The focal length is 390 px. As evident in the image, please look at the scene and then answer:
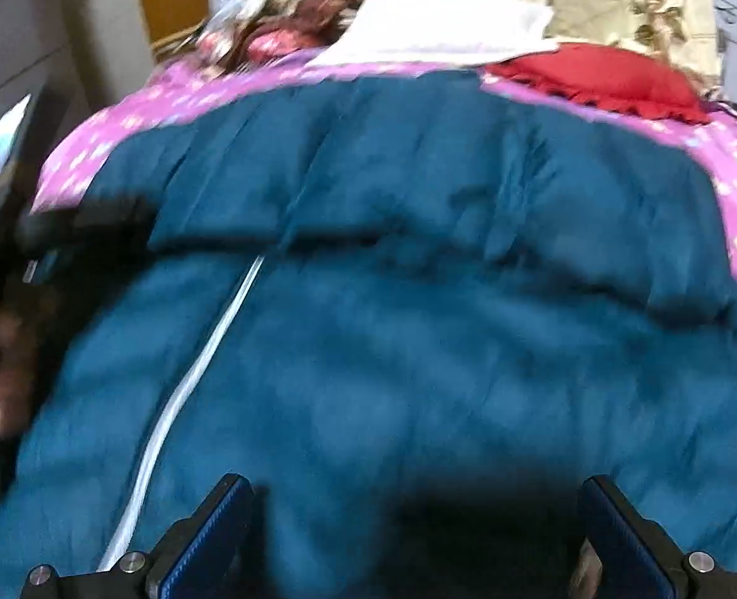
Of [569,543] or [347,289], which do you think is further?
[347,289]

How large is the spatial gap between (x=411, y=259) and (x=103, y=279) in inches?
8.17

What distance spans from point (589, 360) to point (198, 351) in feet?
0.595

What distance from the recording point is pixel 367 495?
0.390 feet

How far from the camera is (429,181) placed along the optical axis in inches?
6.83

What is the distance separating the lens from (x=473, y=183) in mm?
172

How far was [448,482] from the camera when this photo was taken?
0.119 metres

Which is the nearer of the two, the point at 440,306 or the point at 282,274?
the point at 440,306

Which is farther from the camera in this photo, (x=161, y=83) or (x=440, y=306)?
(x=161, y=83)

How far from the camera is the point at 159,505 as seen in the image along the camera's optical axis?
0.409ft

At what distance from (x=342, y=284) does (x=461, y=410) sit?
0.279 feet

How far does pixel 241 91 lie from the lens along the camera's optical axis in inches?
22.79

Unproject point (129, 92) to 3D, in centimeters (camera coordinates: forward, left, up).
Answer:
(136.1, 111.2, 100.8)

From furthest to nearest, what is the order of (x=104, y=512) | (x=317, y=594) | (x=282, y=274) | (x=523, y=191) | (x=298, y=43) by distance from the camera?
1. (x=298, y=43)
2. (x=282, y=274)
3. (x=523, y=191)
4. (x=104, y=512)
5. (x=317, y=594)

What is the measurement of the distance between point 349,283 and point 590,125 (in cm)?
18.8

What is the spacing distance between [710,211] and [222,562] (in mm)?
287

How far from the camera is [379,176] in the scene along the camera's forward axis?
17.9 cm

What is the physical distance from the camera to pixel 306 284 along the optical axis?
0.635 ft

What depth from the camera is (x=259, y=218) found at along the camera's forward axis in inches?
7.51

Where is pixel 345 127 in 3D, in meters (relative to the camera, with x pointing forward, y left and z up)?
(0.208, 0.015, 0.099)

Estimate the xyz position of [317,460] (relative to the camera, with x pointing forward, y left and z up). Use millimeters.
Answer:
(130, 19, -57)

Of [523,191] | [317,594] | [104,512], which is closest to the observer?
[317,594]

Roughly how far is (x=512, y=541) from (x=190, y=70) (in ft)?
3.667
